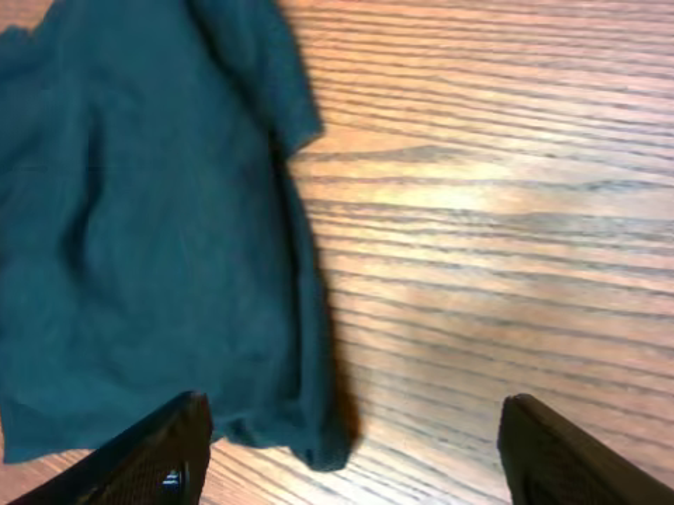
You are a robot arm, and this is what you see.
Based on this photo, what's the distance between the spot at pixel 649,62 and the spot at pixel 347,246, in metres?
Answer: 0.133 metres
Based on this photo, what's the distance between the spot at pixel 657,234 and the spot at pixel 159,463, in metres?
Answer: 0.170 metres
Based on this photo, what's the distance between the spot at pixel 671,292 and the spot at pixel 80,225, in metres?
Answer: 0.257 metres
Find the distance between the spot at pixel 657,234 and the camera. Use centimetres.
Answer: 15.7 centimetres
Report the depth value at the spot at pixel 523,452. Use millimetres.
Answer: 82 millimetres
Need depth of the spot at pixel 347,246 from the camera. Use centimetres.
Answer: 20.3 centimetres
